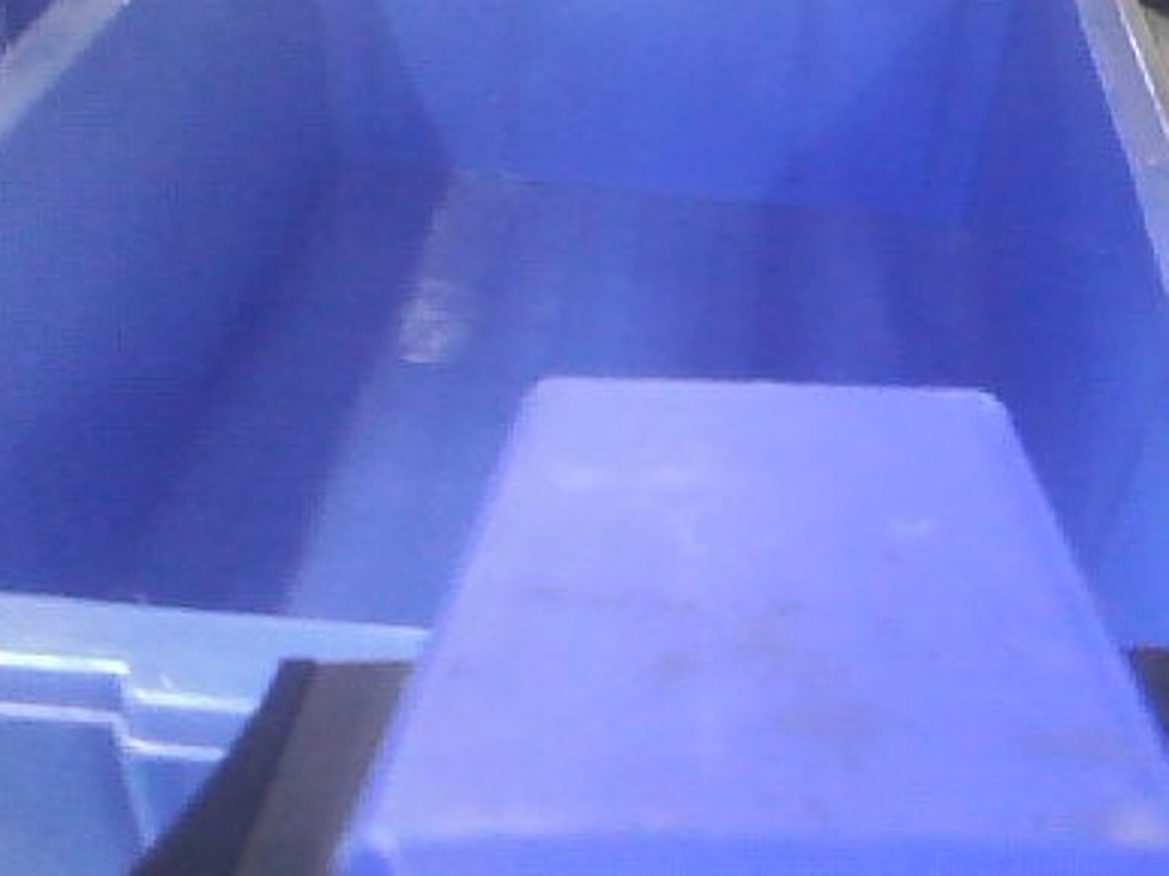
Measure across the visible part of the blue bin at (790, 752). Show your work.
Actual size ≈ 3.8 cm
Edge pixels: (382, 752), (1167, 752)
Size in pixels = 1167 − 382 = 785 px
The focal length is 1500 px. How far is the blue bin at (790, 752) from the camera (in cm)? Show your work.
Distance from the camera = focal length × actual size ÷ size in pixels = 1500 × 3.8 ÷ 785 = 7.3 cm
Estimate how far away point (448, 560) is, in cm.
52.4
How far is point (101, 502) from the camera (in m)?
0.490
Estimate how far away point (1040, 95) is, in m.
0.597
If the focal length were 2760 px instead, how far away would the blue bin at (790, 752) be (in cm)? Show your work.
Distance from the camera = focal length × actual size ÷ size in pixels = 2760 × 3.8 ÷ 785 = 13.4 cm
